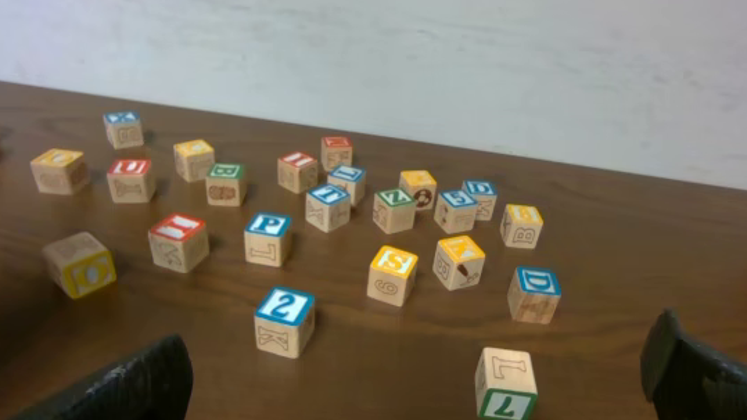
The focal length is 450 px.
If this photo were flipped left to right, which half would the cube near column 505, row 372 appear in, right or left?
Left
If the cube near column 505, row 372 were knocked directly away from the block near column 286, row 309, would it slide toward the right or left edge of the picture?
Right
